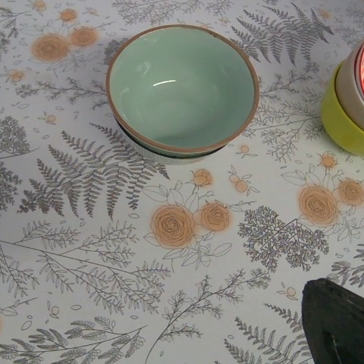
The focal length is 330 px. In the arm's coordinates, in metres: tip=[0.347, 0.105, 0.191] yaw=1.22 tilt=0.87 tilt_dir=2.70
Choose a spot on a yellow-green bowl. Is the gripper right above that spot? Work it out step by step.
Yellow-green bowl: pixel (349, 131)
Where the gripper would land: (124, 320)
Gap right in the picture ≈ 0.208 m
Gap up in the picture ≈ 0.160 m
Picture right, in the arm's axes = (cos(yaw), sin(yaw)) = (cos(1.22), sin(1.22)) = (0.344, 0.939)
Picture up, in the arm's axes = (-sin(yaw), cos(yaw)) = (-0.939, 0.344)
Move = gap right * picture right + gap up * picture up = 0.208 * (0.344, 0.939) + 0.160 * (-0.939, 0.344) = (-0.079, 0.250) m
New position = tip + move = (0.347, 0.105) + (-0.079, 0.250) = (0.268, 0.355) m
Length of the move = sqrt((-0.079)^2 + 0.250^2) = 0.262 m
Lined up (within 0.02 m)? 0.262 >= 0.02, so no
